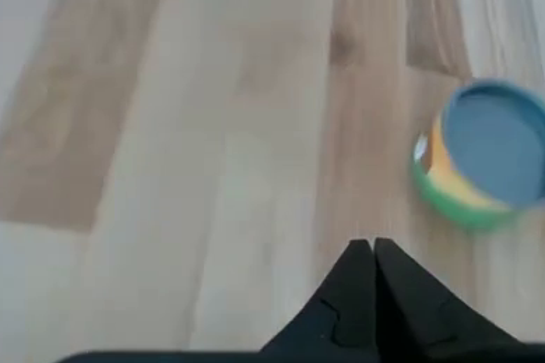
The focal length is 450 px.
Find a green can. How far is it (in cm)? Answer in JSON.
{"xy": [491, 159], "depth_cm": 19.7}
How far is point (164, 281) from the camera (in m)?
0.170
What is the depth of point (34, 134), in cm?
17.8
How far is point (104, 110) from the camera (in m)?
0.188
